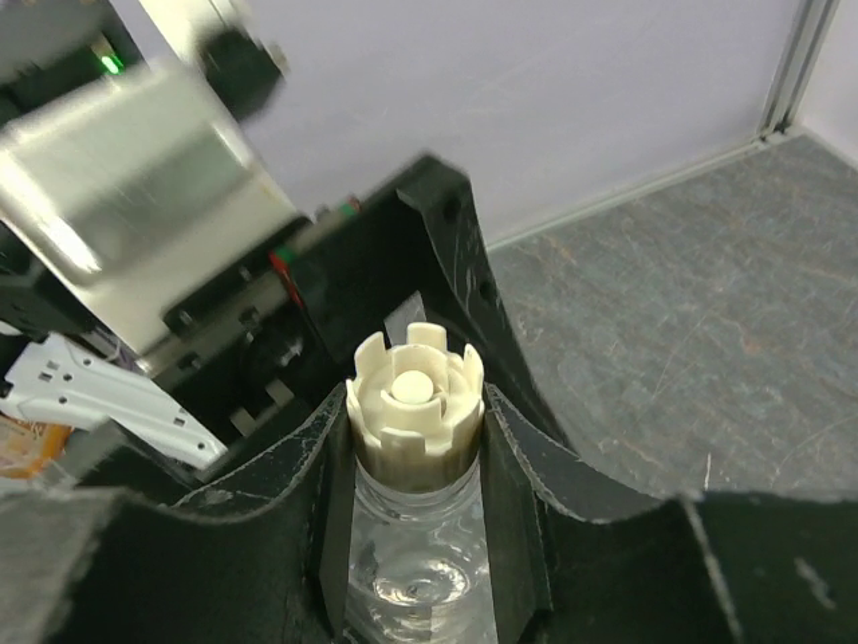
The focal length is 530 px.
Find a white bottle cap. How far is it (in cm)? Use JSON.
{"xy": [416, 405], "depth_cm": 11.7}
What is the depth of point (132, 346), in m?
0.135
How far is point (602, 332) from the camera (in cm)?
61.1
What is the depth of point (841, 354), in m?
0.532
